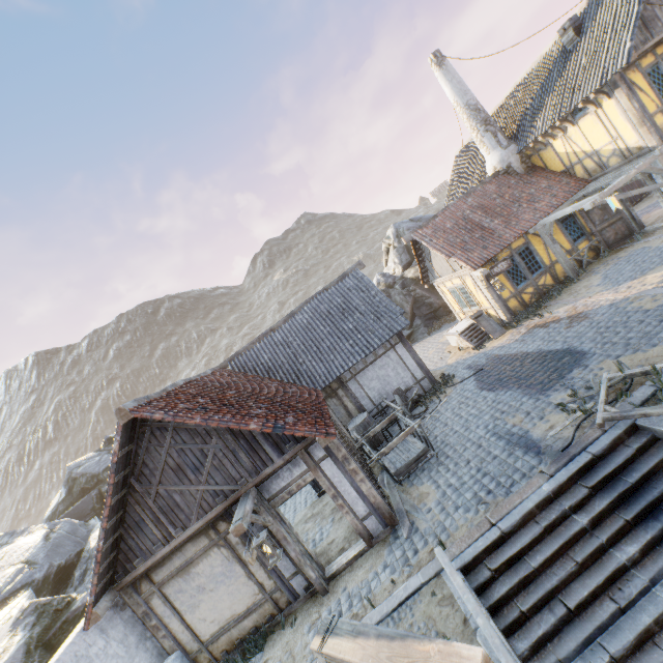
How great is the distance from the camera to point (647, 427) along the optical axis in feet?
20.1

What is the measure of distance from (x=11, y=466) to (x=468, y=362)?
107356 millimetres

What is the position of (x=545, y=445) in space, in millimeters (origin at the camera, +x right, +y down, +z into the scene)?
(4653, 2490, 7211)

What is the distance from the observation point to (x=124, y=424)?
21.7 feet

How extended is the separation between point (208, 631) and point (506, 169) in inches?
801

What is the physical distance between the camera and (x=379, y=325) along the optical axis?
12.9 metres

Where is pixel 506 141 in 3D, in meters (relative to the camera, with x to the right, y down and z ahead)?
(8.40, -9.15, 15.95)

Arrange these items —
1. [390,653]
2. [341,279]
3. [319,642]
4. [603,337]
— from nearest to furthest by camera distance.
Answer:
[390,653] < [319,642] < [603,337] < [341,279]

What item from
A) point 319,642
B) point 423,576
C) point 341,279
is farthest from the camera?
point 341,279

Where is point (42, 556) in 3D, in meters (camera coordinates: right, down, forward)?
(-12.74, 9.95, 14.63)

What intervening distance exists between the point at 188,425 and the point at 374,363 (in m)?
7.86

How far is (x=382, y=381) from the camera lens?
528 inches

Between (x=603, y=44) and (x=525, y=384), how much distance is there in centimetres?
1236

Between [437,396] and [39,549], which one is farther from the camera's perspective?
[39,549]

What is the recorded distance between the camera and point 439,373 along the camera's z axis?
48.3ft

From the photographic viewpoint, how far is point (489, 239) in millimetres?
14383

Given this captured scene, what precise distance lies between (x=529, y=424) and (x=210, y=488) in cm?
766

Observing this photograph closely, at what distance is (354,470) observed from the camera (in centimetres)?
791

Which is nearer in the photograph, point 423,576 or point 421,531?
point 423,576

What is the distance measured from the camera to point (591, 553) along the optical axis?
17.8 feet

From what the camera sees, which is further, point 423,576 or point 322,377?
point 322,377

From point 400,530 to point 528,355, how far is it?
7093 millimetres

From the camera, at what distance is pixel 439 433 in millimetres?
10391
